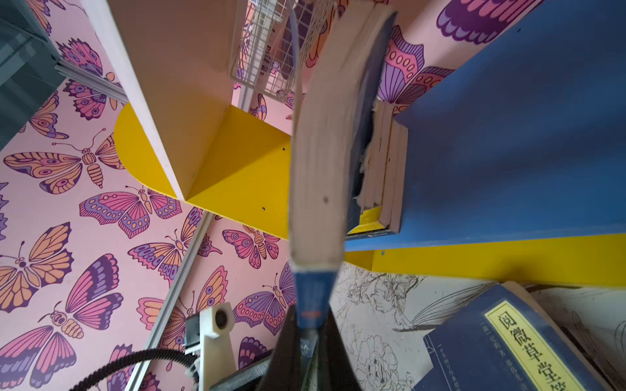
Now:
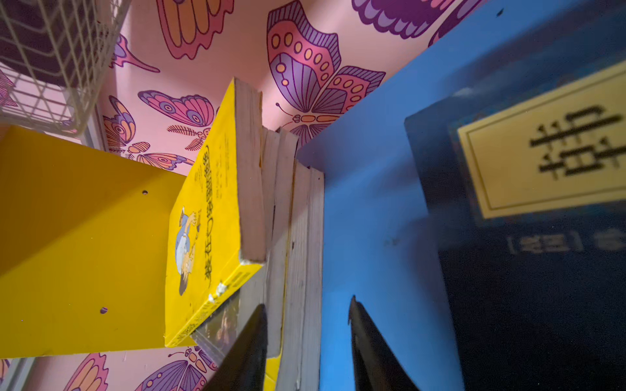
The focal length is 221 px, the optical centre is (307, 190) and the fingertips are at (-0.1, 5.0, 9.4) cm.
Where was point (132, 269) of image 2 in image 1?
[276, 191]
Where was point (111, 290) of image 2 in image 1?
[266, 199]
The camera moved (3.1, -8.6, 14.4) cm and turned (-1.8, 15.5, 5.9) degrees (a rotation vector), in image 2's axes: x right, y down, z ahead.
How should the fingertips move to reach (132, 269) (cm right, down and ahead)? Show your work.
Same point in image 1: (276, 191)
Lens distortion: small
With the camera's turn undone = (276, 191) rotated by (1.8, -15.5, -5.9) degrees = (211, 191)
Shift in x = 211 - 132 = 79 px
Pixels from centre = 211 - 307 = -96 px
Depth = (focal length · move right - pixels from centre · move ahead) / shift = (221 · 3.1 - (-96) · 14.4) / 79 = (685.1 - (-1382.4)) / 79 = 2067.5 / 79 = 26.2 cm
Right of the camera ≈ -20.8 cm
Down from the camera ≈ 8.8 cm
Offset = (right, down, depth) - fingertips = (-20.8, 8.8, 26.2) - (-0.1, 5.0, 9.4) = (-20.7, 3.8, 16.8) cm
Would closing now pinch that exact spot? no
